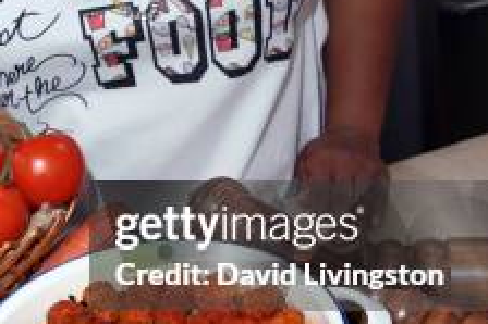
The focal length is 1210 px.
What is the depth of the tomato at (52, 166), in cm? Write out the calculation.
Edge pixels: (9, 171), (86, 171)
Real size ≈ 6.7 cm
Size in the image = 86 - 9 = 77 px
Depth = focal length * real size / size in the image = 1210 * 6.7 / 77 = 105.3 cm
